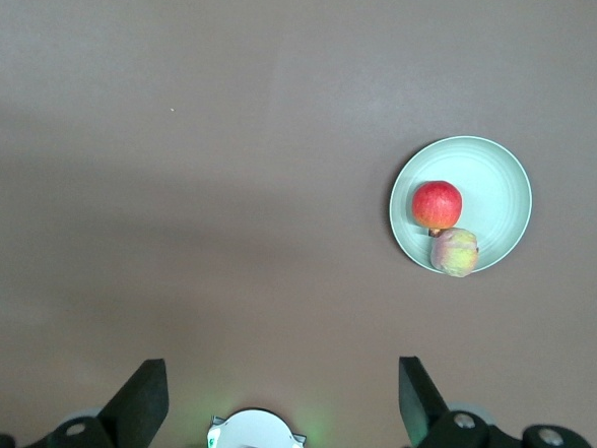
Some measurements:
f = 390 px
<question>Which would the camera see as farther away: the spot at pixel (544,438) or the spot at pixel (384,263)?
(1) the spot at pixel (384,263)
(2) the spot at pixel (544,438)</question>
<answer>(1)</answer>
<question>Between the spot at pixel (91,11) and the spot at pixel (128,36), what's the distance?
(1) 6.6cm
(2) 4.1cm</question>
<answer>(1)</answer>
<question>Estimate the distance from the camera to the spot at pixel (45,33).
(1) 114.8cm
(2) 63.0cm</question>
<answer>(2)</answer>
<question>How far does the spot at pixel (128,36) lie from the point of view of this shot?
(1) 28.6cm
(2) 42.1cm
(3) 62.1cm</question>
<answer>(3)</answer>
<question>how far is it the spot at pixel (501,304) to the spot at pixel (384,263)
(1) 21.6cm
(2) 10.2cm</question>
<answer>(1)</answer>
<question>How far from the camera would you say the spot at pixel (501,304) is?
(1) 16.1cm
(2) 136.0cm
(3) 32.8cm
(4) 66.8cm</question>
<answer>(4)</answer>
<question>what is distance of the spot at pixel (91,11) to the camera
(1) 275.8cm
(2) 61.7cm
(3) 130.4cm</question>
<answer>(2)</answer>
